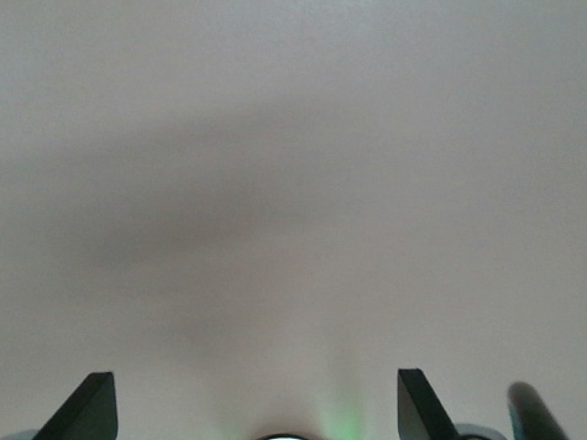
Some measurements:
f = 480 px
camera to point [530, 165] longer than camera to point [450, 424]? Yes or no?
yes
Say the depth of point [130, 10].
approximately 20.0 in
Straight-line distance, point [205, 326] to point [545, 277]?
approximately 18.0 in
Estimate depth: point [545, 277].
approximately 25.0 in
Find the depth of point [205, 326].
approximately 25.6 in
From this vantage point, how far off is point [37, 203]?
approximately 22.9 in
Camera distance of point [145, 214]?
approximately 23.3 in
